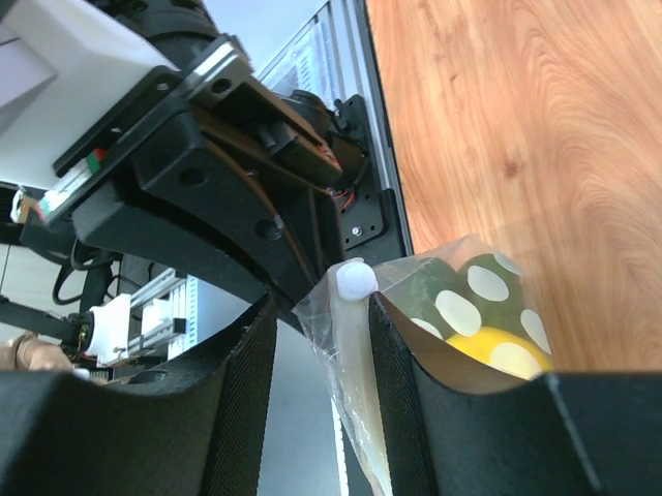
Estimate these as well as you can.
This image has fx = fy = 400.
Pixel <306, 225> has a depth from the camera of 16.7 cm.
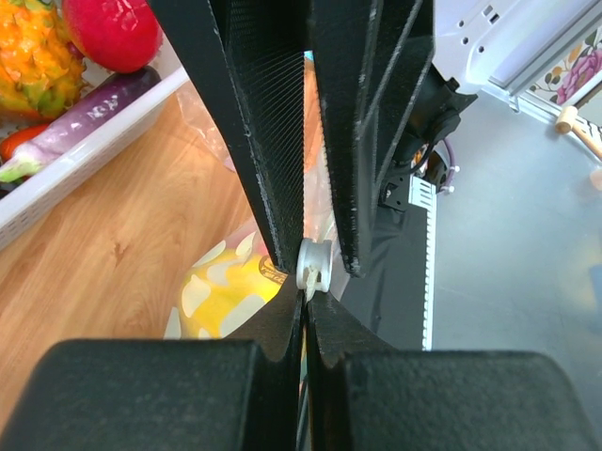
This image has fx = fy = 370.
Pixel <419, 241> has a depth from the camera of 47.3 cm.
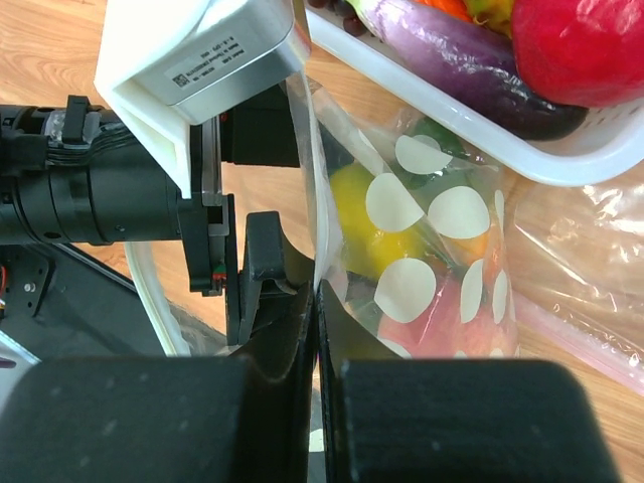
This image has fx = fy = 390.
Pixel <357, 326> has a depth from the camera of 10.0 cm.
